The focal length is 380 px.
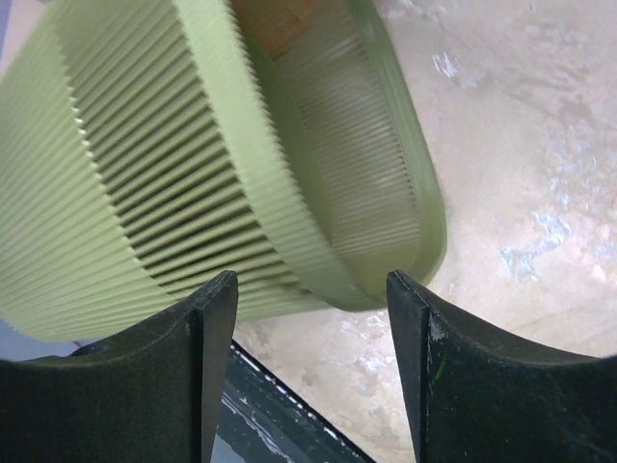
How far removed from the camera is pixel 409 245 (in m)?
0.347

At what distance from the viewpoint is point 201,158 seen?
0.146 m

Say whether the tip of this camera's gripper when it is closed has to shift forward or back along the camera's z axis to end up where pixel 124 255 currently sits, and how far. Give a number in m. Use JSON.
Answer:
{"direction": "forward", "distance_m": 0.039}

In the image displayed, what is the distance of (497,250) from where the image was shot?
31.7cm

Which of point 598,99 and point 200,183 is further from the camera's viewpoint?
point 598,99

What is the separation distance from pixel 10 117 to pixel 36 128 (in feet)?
0.085

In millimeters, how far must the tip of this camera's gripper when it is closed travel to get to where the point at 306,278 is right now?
5

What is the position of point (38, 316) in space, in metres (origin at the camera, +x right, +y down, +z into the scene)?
(-0.191, 0.055, 0.258)

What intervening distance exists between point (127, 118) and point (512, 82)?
0.284 m

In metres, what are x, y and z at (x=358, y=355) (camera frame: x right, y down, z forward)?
(0.043, 0.119, 0.380)

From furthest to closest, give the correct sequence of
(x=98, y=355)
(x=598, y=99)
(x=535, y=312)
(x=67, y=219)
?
(x=535, y=312) → (x=598, y=99) → (x=67, y=219) → (x=98, y=355)

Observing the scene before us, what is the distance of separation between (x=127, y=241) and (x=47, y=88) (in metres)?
0.085

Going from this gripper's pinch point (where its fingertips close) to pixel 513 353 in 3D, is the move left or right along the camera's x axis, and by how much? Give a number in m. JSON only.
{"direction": "right", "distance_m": 0.037}

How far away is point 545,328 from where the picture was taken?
1.010ft

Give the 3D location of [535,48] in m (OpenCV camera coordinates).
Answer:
(0.171, -0.146, 0.290)

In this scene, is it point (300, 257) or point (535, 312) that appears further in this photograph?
point (535, 312)

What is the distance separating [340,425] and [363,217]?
222mm

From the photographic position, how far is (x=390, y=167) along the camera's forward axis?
0.347m

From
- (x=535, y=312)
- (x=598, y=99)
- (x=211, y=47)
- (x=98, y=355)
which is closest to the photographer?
(x=98, y=355)

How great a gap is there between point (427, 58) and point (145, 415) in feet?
1.116

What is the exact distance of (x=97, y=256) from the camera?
0.649ft

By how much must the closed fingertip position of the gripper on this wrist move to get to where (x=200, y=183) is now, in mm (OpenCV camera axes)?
(-46, -37, 5)

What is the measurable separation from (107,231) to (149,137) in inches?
2.35

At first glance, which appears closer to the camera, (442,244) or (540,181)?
(540,181)

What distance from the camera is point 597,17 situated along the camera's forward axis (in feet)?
0.894

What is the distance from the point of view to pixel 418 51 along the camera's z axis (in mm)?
325

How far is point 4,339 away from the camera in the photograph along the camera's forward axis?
663 millimetres
